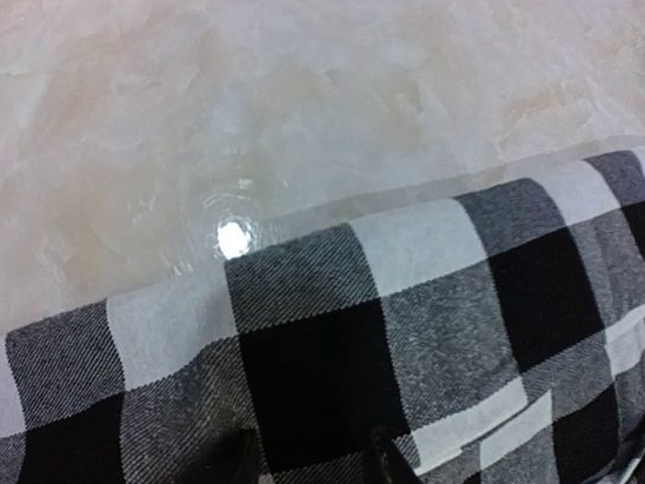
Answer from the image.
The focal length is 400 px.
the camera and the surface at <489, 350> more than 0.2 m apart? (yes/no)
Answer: no
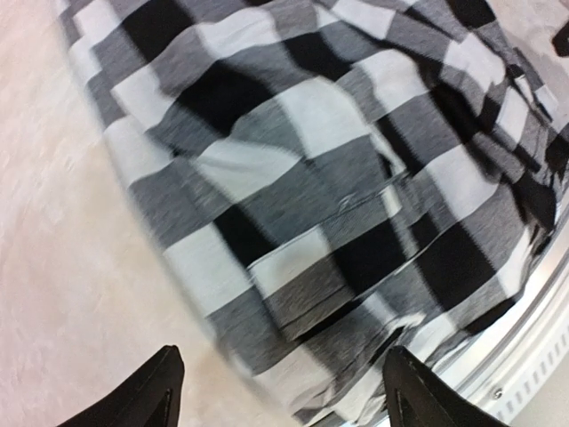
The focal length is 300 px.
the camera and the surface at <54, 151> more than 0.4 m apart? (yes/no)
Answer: no
